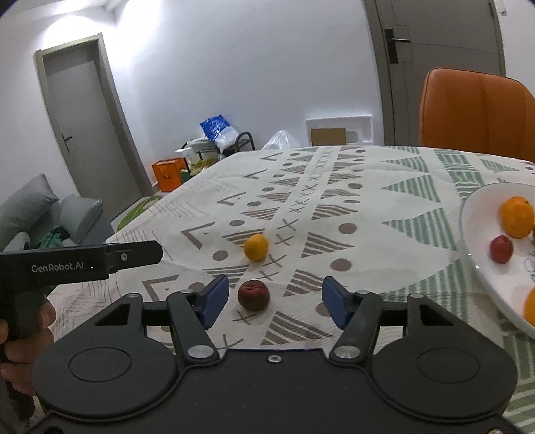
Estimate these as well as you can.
Confirm or deny: the dark red fruit is wider than 1 cm. (Y/N)
Y
Can you measure the dark red fruit at column 253, row 295 to the white plate at column 481, row 267?
~17 cm
Which lies at a shorter distance from the camera: the dark red fruit or the patterned tablecloth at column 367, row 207?
The dark red fruit.
Camera-to-white plate range?
Depth: 12 cm.
